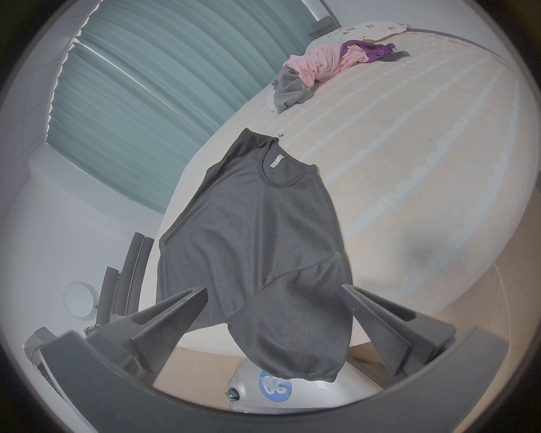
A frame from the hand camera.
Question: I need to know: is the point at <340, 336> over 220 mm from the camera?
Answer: No

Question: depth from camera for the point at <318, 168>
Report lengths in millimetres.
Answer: 211 mm

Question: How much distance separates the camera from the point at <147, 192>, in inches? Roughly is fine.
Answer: 71 in

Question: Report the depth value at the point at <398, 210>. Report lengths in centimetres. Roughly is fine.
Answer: 12 cm

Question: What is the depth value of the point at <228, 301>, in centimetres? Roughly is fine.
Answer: 19 cm

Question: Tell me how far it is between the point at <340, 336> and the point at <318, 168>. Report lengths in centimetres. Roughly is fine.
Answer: 21 cm

